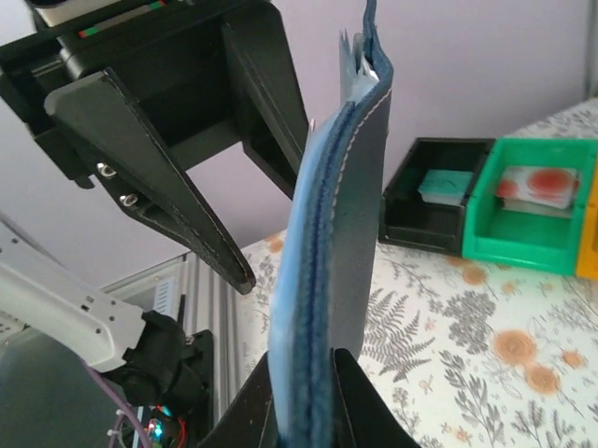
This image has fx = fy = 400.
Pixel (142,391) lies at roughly 0.437 meters from the camera.
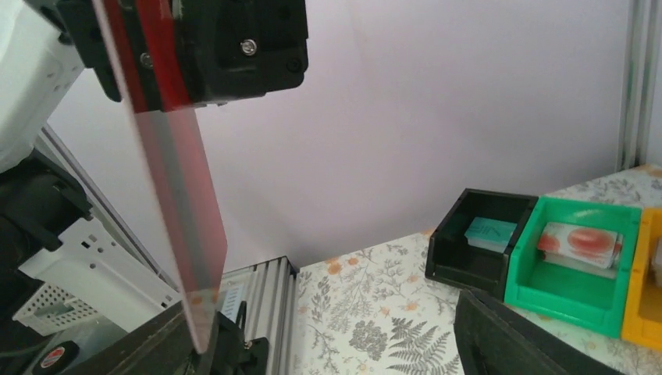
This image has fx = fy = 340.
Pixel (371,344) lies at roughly 0.497 meters from the camera.
